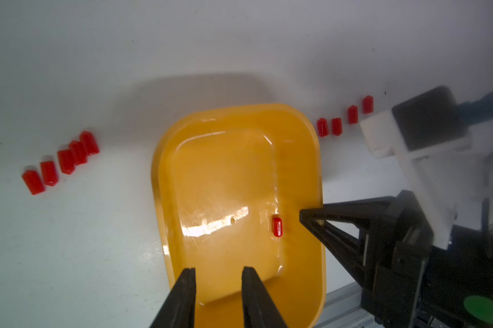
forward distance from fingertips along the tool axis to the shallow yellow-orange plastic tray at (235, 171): 154mm
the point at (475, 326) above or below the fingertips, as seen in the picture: below
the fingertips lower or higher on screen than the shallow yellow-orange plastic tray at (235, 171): lower
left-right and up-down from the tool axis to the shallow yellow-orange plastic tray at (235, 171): 18mm right, 25mm down
